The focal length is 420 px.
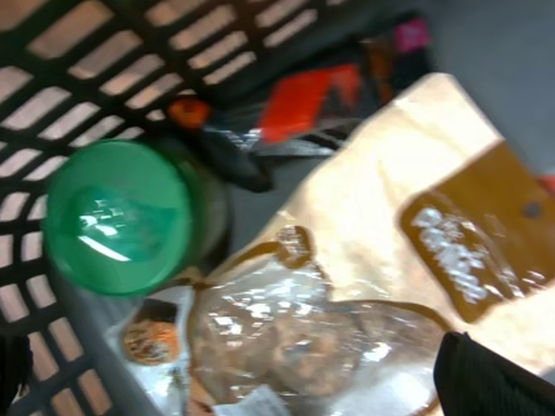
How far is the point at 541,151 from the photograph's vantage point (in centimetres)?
23.2

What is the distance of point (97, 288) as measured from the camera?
166mm

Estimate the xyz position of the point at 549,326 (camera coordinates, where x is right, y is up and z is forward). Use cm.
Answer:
(12.7, -5.6, 21.3)

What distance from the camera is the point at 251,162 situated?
0.209 meters

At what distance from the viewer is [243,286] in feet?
0.734

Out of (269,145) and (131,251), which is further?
(269,145)

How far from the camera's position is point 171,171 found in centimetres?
16.1

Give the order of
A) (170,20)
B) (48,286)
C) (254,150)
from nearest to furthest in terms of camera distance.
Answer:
(170,20)
(254,150)
(48,286)

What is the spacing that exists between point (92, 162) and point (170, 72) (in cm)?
5.6

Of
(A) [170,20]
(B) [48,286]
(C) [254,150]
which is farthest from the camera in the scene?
(B) [48,286]

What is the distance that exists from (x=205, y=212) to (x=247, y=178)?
42mm

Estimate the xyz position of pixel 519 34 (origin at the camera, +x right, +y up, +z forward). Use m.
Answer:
(0.122, 0.088, 0.227)

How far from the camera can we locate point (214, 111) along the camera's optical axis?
21.3 centimetres

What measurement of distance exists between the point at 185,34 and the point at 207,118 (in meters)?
0.050

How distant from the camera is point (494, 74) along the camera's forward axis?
229 mm

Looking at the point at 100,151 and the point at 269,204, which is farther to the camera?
the point at 269,204

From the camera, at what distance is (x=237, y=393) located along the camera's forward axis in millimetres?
221

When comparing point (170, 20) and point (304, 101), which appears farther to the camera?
point (304, 101)

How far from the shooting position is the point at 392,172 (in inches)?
8.32

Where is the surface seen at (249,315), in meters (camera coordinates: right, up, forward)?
(-0.015, -0.057, 0.221)

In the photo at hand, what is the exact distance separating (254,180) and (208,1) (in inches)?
3.70

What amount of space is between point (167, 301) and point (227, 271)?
0.036 metres

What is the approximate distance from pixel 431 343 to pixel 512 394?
14.9 cm
